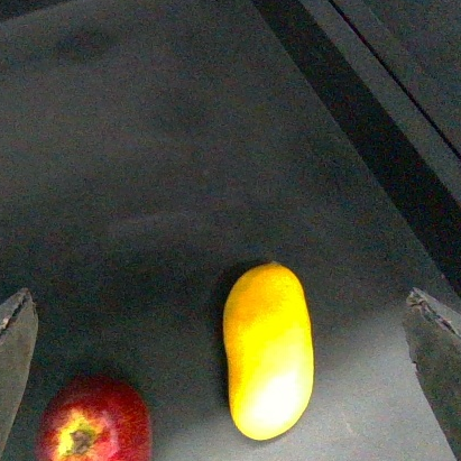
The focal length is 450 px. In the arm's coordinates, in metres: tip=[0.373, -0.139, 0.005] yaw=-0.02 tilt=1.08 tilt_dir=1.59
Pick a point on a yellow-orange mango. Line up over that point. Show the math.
Yellow-orange mango: at (269, 350)
Going straight down, the gripper lands at: (210, 419)
Gap right in the picture ≈ 0.041 m
Gap up in the picture ≈ 0.040 m
Picture right, in the arm's axes = (cos(yaw), sin(yaw)) = (cos(-0.02), sin(-0.02)) = (1.000, -0.020)
Picture up, in the arm's axes = (-sin(yaw), cos(yaw)) = (0.020, 1.000)
Move = gap right × picture right + gap up × picture up = 0.041 × (1.000, -0.020) + 0.040 × (0.020, 1.000) = (0.042, 0.039) m
Target = tip + move = (0.373, -0.139) + (0.042, 0.039) = (0.415, -0.100) m
Length of the move = √(0.042² + 0.039²) = 0.057 m
Already lined up (within 0.02 m)? 0.057 ≥ 0.02, so no
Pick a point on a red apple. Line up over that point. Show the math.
Red apple: at (97, 424)
Going straight down, the gripper lands at: (210, 419)
Gap right in the picture ≈ -0.068 m
Gap up in the picture ≈ -0.008 m
Picture right, in the arm's axes = (cos(yaw), sin(yaw)) = (cos(-0.02), sin(-0.02)) = (1.000, -0.020)
Picture up, in the arm's axes = (-sin(yaw), cos(yaw)) = (0.020, 1.000)
Move = gap right × picture right + gap up × picture up = -0.068 × (1.000, -0.020) + (-0.008) × (0.020, 1.000) = (-0.068, -0.007) m
Target = tip + move = (0.373, -0.139) + (-0.068, -0.007) = (0.305, -0.146) m
Length of the move = √((-0.068)² + (-0.007)²) = 0.068 m
Already lined up (within 0.02 m)? 0.068 ≥ 0.02, so no
